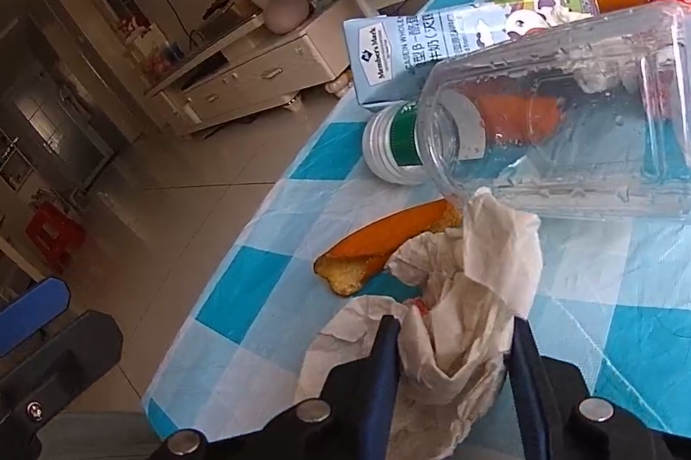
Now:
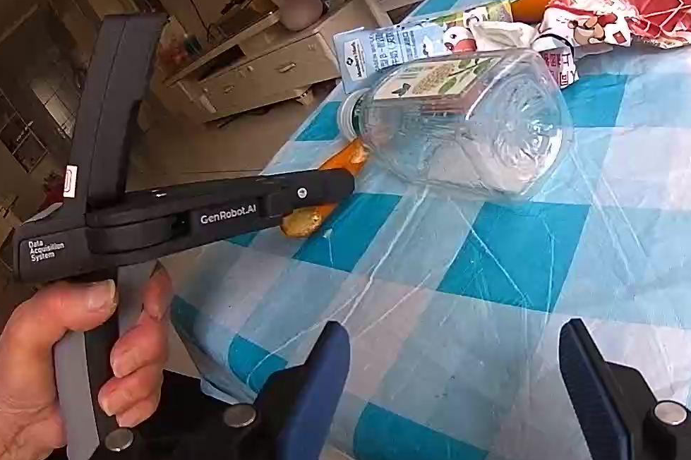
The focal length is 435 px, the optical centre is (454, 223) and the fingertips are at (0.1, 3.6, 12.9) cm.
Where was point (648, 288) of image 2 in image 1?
out of view
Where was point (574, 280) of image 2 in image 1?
out of view
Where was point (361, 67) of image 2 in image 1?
[384, 63]
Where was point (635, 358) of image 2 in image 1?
out of view
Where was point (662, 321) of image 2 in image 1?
out of view
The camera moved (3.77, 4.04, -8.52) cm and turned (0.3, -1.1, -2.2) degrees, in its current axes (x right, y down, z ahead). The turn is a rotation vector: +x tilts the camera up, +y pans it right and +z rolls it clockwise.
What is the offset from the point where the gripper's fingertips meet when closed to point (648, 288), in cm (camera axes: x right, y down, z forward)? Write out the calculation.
In image 1: out of view, so can't triangulate
Depth ≈ 14.4 cm
Right of the camera ≈ 7.0 cm
Down from the camera ≈ 2.3 cm
From the fingertips = (right, down, depth) - fingertips = (7.0, 2.3, 14.4) - (0.1, 3.6, 12.9) = (6.9, -1.3, 1.5) cm
Would the fingertips close on that exact spot? no
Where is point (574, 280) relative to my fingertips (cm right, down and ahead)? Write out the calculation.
In image 1: out of view, so can't triangulate
Depth ≈ 16.1 cm
Right of the camera ≈ 4.6 cm
Down from the camera ≈ 2.2 cm
From the fingertips = (right, down, depth) - fingertips = (4.6, 2.2, 16.1) - (0.1, 3.6, 12.9) = (4.5, -1.4, 3.2) cm
Would the fingertips close on that exact spot? no
